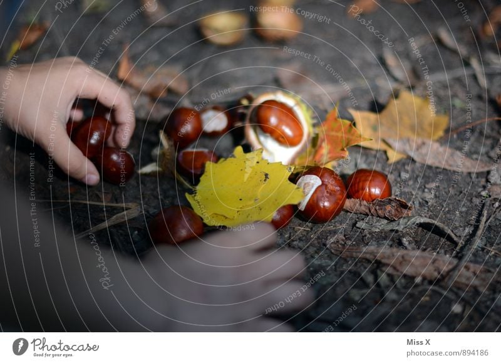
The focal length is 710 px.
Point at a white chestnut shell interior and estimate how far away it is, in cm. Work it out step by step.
Position in the image: (268, 141)
Opposite edges: (267, 93), (285, 164)
Span in the image = √((285 − 267)² + (164 − 93)²) = 73 px
True span ≈ 4.5 cm
Depth = focal length × true span ÷ span in the image = 710 × 4.5 ÷ 73 = 43.8 cm
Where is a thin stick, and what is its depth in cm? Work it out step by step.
Position in the image: (91, 203)
Opposite edges: (34, 200), (138, 205)
Span in the image = √((138 − 34)² + (205 − 200)²) = 104 px
True span ≈ 6.2 cm
Depth = focal length × true span ÷ span in the image = 710 × 6.2 ÷ 104 = 42.3 cm
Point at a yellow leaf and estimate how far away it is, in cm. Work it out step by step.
Position in the image: (242, 190)
Opposite edges: (188, 200), (300, 189)
Span in the image = √((300 − 188)² + (200 − 189)²) = 113 px
True span ≈ 6.5 cm
Depth = focal length × true span ÷ span in the image = 710 × 6.5 ÷ 113 = 40.8 cm
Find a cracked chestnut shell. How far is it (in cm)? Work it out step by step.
Position in the image: (278, 126)
Opposite edges: (262, 94), (295, 159)
Span in the image = √((295 − 262)² + (159 − 94)²) = 73 px
True span ≈ 4.5 cm
Depth = focal length × true span ÷ span in the image = 710 × 4.5 ÷ 73 = 43.8 cm
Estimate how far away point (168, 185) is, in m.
0.43
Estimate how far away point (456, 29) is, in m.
0.49
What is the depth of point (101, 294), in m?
0.40
